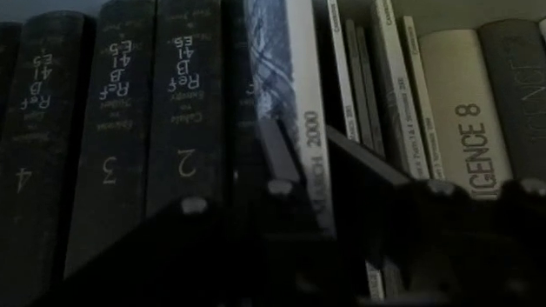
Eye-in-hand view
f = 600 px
What's farther from the viewpoint: pixel (455,47) or pixel (12,269)?

pixel (455,47)

Out of pixel (212,183) and pixel (323,11), which is closer in?

pixel (212,183)

Depth of pixel (99,150) from the viewer? Answer in centimeters. Digits only.

34.8

